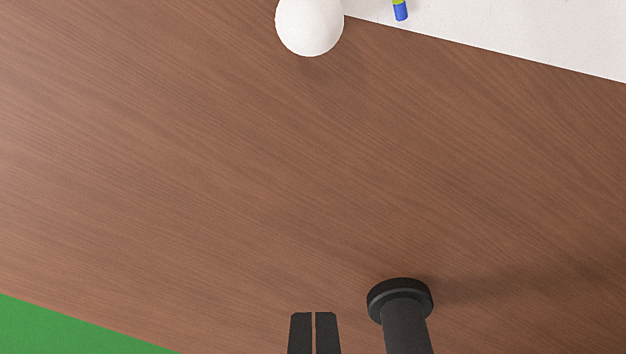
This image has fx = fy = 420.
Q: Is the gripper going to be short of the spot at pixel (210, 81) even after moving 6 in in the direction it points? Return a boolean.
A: true
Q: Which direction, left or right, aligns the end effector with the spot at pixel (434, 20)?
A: From what I can see, right.
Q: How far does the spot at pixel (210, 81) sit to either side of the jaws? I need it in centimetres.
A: I'd say 9.2 cm to the left.
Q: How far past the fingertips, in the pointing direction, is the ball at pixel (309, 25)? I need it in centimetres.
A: 23.7 cm or so.
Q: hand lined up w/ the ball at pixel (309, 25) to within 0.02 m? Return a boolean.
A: true
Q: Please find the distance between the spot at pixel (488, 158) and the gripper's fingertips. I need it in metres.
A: 0.377 m in a straight line.
